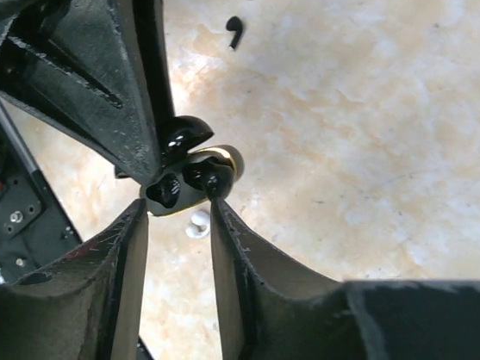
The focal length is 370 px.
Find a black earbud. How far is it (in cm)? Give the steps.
Pixel: (236, 30)
Edges: (233, 16), (238, 44)
Size in the image = sqrt((238 - 233)**2 + (44 - 16)**2) = 28 px
Real size ~ 2.7 cm
Distance from the camera = focal length * real size / size in the image = 370 * 2.7 / 28 = 35.7 cm
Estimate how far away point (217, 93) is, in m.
0.372
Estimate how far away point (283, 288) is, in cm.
6.7
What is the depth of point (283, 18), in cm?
35.3
